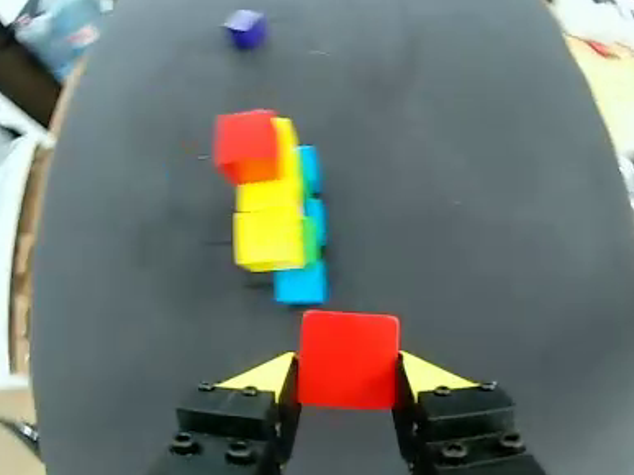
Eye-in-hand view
Q: From this photo, how wide is the yellow cube near (269, 236) in mm?
A: 40 millimetres
Q: Is the small red cube near (349, 349)'s width bigger than 80 millimetres? Reply YES or NO.
A: NO
Q: I'd like to know the distance between the purple cube near (248, 27) and the small red cube near (349, 349). Use mm.
A: 344 millimetres
Q: Tell me the distance between the camera and the yellow cube near (269, 236). Use mm.
A: 192 millimetres
